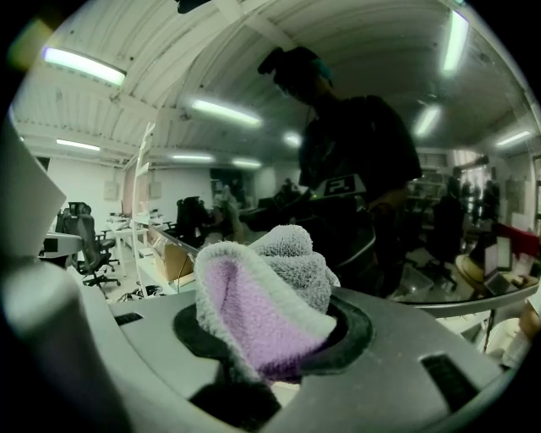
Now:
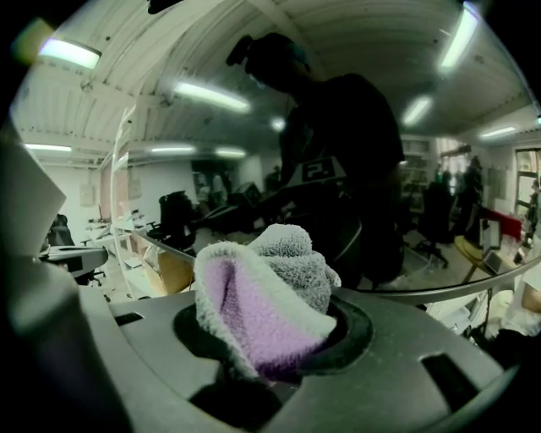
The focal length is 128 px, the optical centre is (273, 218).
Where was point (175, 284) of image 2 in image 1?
[177, 271]
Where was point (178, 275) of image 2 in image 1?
[181, 264]
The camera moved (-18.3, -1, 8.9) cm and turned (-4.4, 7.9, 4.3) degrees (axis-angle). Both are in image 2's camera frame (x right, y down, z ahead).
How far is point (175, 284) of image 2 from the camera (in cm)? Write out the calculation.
Match in image 1: (177, 271)
Lens distortion: too large to triangulate
Depth ≈ 58.1 cm
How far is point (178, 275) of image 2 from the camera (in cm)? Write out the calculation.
Match in image 1: (181, 264)
Lens distortion: too large to triangulate
Depth ≈ 60.7 cm
